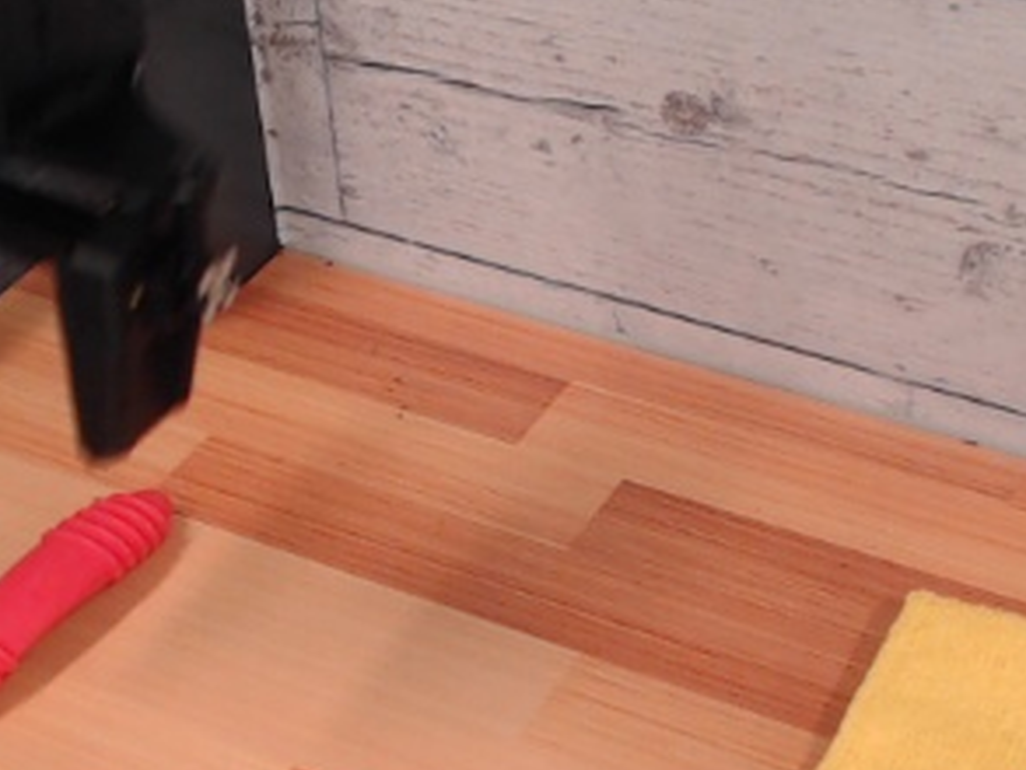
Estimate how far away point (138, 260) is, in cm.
38.6
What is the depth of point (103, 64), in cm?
39.8
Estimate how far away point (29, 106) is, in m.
0.383
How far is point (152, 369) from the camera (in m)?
0.420
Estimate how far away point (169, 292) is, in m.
0.392
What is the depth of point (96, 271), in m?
0.384
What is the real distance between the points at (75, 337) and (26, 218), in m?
0.024
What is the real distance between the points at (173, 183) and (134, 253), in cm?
1.6
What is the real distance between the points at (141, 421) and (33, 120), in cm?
6.4
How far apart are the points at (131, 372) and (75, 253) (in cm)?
2.4
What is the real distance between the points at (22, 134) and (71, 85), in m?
0.015
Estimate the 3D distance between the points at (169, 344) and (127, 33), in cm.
5.9
